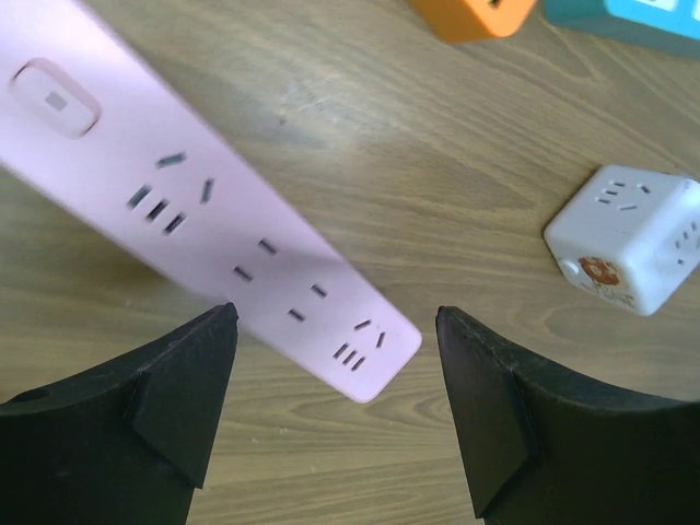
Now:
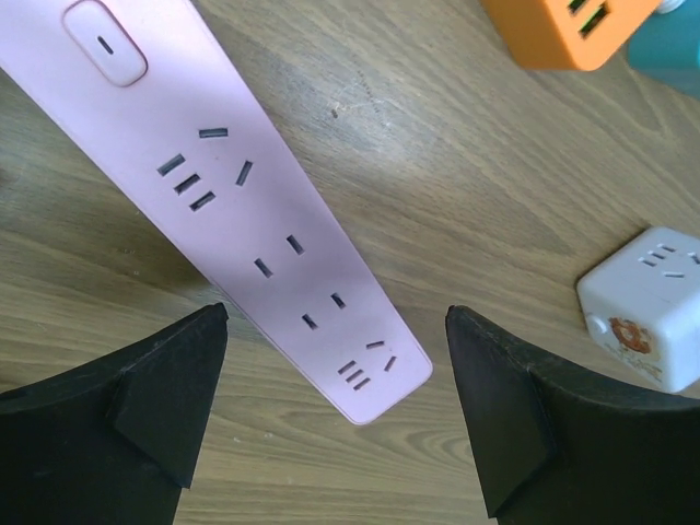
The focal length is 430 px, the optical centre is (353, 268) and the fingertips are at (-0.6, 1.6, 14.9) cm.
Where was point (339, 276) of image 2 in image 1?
[316, 269]
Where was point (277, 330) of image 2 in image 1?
[267, 329]
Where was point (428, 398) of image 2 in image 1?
[426, 367]
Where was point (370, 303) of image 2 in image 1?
[350, 288]
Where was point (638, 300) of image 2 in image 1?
[599, 237]
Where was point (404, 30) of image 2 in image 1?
[330, 30]
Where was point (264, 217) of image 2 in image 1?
[233, 227]
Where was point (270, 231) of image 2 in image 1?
[242, 239]
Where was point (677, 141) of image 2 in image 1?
[609, 83]
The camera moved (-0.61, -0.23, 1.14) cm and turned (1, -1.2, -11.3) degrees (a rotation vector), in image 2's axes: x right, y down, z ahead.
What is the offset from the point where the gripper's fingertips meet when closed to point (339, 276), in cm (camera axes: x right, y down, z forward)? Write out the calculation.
In image 1: (316, 269)
Lens distortion: small, but there's too little parallax to triangulate reliably
Estimated depth ≈ 14.9 cm
Right of the camera = (x - centre x) · depth / focal length = (339 - 353) · 14.9 / 430 = -0.5 cm
Down from the camera = (y - centre y) · depth / focal length = (276 - 268) · 14.9 / 430 = 0.3 cm
Offset = (right, down, depth) - fingertips = (-0.5, 0.3, 14.9) - (-0.6, 1.6, 14.9) = (0.1, -1.3, 0.0) cm
Between the fingers? maybe
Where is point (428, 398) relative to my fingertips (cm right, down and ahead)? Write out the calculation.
In image 1: (426, 367)
Lens distortion: small
Without the rotation = (426, 367) rotated by (-1, 1.2, 11.3) degrees = (414, 389)
Shift in x = 414 - 428 = -14 px
Pixels from centre = 414 - 353 = 61 px
Depth = (focal length · move right - pixels from centre · move ahead) / shift = (430 · (-0.61) - 61 · 1.14) / (-14) = (-262.3 - 69.54) / (-14) = -331.84 / (-14) = 23.7 cm
Right of the camera = (x - centre x) · depth / focal length = (428 - 353) · 23.7 / 430 = 4.1 cm
Down from the camera = (y - centre y) · depth / focal length = (398 - 268) · 23.7 / 430 = 7.2 cm
Offset = (right, down, depth) - fingertips = (4.1, 7.2, 23.7) - (-0.6, 1.6, 14.9) = (4.7, 5.6, 8.8) cm
Between the fingers? no
